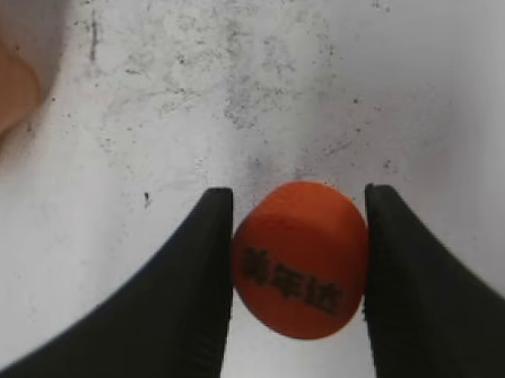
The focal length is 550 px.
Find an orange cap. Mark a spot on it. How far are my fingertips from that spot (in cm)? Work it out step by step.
Where the fingertips would meet: pixel (301, 234), depth ≈ 12.1 cm
Orange cap: pixel (301, 258), depth ≈ 10.4 cm
Ahead = object depth − fingertip depth = 10.4 − 12.1 = -1.7 cm
Right of the fingertips ≈ 0.0 cm
Down from the fingertips ≈ 0.1 cm
Straight-line distance = √(ahead² + right² + down²) = √((-1.7)² + 0.0² + 0.1²) = 1.7 cm
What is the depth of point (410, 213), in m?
0.104
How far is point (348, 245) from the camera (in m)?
0.105
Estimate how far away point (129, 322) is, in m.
0.073
